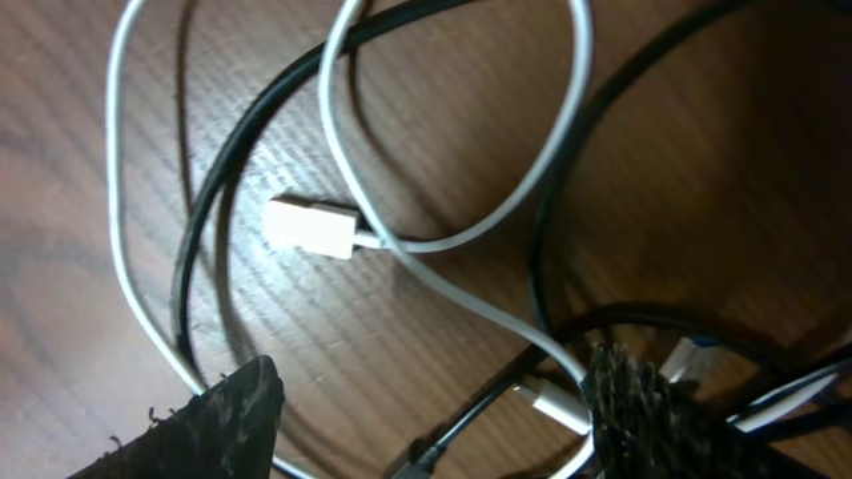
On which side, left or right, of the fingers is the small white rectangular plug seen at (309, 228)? left
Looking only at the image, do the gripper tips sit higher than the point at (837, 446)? yes
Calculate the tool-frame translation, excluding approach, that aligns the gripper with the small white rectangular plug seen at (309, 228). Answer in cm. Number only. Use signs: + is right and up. [-3.3, 2.2]
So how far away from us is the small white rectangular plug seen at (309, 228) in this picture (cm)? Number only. 12.5
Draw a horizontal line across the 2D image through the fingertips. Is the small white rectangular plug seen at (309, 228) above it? yes
